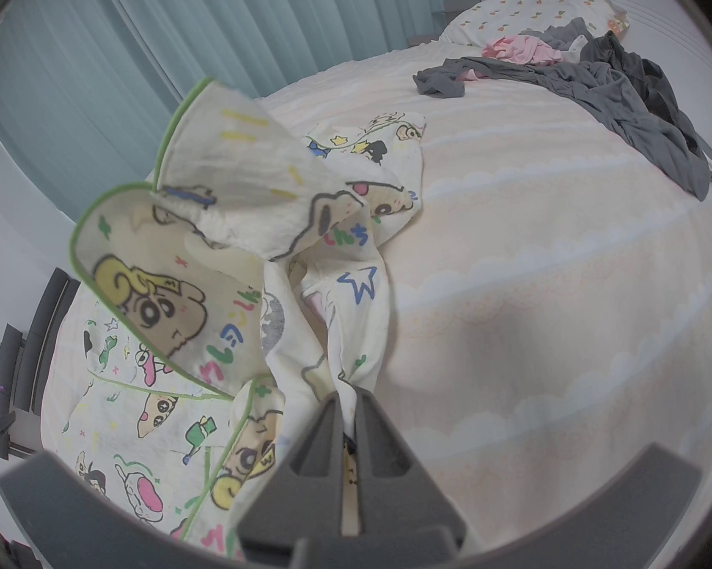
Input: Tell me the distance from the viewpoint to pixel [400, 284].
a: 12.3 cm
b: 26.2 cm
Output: a: 12.3 cm
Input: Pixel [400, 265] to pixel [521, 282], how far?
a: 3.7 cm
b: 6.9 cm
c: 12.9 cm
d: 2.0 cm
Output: b: 6.9 cm
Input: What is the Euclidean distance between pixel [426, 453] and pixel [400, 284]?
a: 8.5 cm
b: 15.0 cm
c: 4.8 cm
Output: a: 8.5 cm
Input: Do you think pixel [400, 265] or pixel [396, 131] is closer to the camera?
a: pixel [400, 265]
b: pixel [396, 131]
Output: a: pixel [400, 265]
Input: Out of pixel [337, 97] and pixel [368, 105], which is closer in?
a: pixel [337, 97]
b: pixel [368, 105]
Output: b: pixel [368, 105]
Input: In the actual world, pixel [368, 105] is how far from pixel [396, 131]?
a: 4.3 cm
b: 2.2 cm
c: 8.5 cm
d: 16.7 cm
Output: d: 16.7 cm
